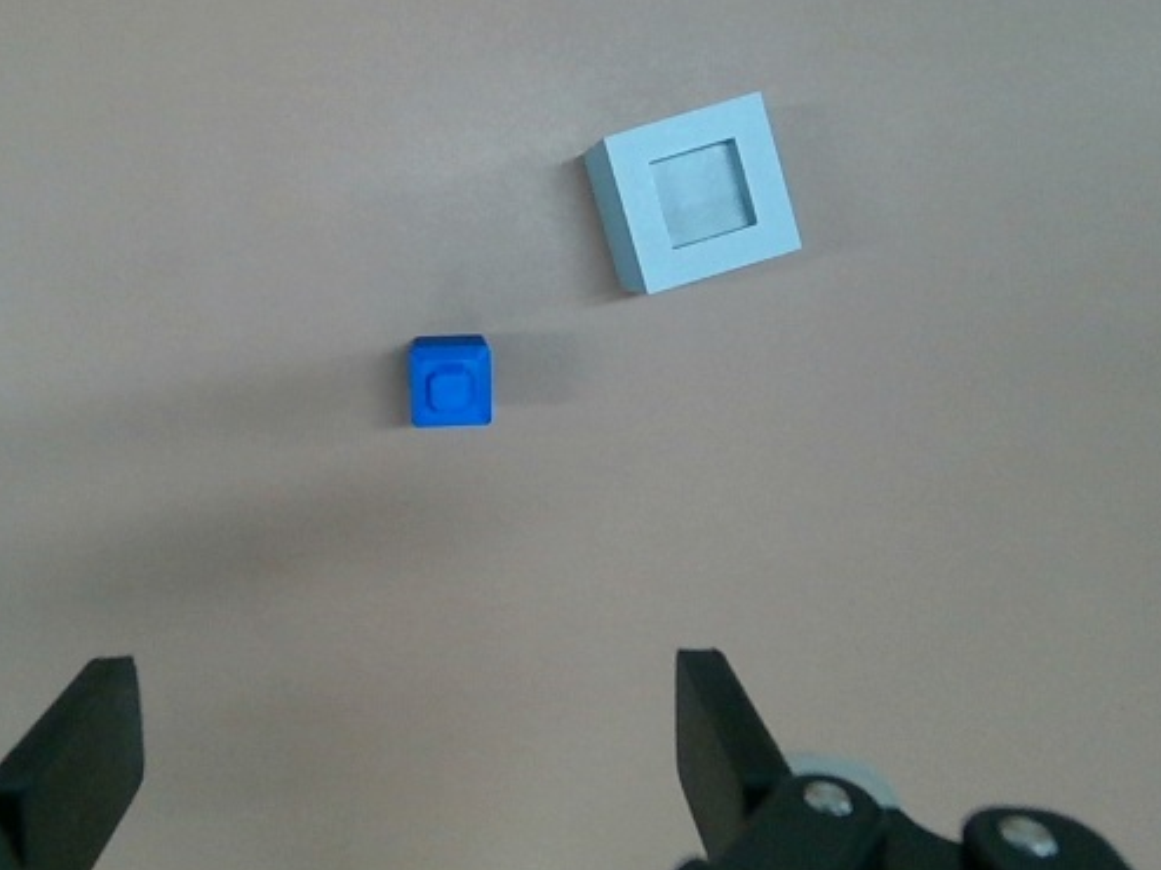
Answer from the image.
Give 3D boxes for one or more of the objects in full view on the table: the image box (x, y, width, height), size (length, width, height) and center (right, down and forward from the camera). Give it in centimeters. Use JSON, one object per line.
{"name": "blue cube block", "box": [409, 334, 82, 94], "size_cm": [4.8, 4.4, 7.5], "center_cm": [-7.7, -3.4, 53.7]}

